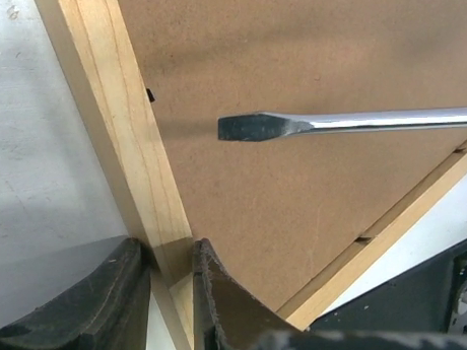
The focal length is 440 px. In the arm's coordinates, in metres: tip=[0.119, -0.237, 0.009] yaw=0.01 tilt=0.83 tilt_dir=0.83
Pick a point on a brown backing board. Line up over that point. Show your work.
Brown backing board: at (308, 28)
Spot straight below the gripper: (166, 246)
Gap right in the picture ≈ 0.067 m
Gap up in the picture ≈ 0.072 m
Picture right, in the arm's axes = (cos(yaw), sin(yaw)) = (cos(0.01), sin(0.01)) = (1.000, 0.010)
Picture up, in the arm's axes = (-sin(yaw), cos(yaw)) = (-0.010, 1.000)
Move = gap right × picture right + gap up × picture up = 0.067 × (1.000, 0.010) + 0.072 × (-0.010, 1.000) = (0.066, 0.073) m
Target = tip + move = (0.119, -0.237) + (0.066, 0.073) = (0.185, -0.164) m
Distance to move = √(0.066² + 0.073²) = 0.098 m
Already lined up (within 0.02 m)? 0.098 ≥ 0.02, so no
